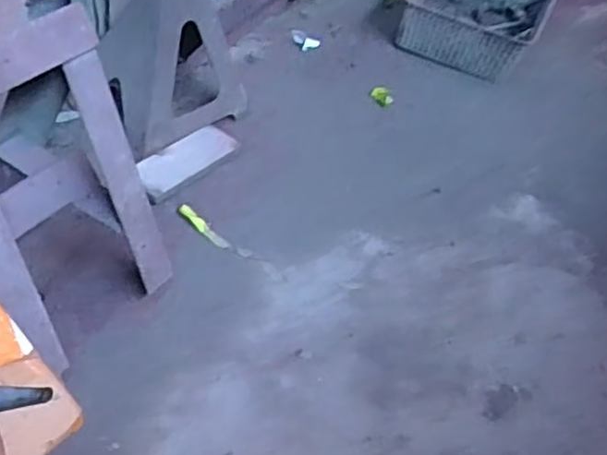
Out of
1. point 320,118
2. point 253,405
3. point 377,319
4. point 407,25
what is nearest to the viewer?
point 253,405

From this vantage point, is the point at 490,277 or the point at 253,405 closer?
the point at 253,405

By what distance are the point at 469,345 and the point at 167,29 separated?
24.10 inches

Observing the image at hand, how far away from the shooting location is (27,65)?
0.69 meters

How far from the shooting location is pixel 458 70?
1395 mm

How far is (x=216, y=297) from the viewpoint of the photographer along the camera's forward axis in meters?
0.90

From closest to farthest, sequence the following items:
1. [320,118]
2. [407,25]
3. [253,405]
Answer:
[253,405] < [320,118] < [407,25]

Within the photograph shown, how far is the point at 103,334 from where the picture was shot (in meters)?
0.83

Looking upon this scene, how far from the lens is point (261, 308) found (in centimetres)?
89.5

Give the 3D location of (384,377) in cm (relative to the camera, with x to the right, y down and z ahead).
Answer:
(9.7, 18.6, 86.5)

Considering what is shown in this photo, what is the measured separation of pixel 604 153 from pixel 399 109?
34.7 centimetres

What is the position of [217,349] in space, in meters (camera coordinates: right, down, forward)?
(-0.107, 0.151, 0.836)

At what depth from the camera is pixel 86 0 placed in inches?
43.64

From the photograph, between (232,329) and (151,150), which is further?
(151,150)

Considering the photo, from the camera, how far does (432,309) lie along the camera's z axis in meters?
0.95

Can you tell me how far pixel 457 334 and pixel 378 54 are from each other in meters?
0.68

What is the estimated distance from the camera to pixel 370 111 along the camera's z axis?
4.191 ft

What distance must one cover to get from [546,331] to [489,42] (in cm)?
65.1

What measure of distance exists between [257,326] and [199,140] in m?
0.37

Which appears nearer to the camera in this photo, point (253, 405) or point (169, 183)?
point (253, 405)

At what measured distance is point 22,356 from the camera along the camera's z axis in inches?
17.34

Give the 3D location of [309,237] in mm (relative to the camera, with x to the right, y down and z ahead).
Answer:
(4, 16, 1018)

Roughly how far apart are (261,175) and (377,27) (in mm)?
545
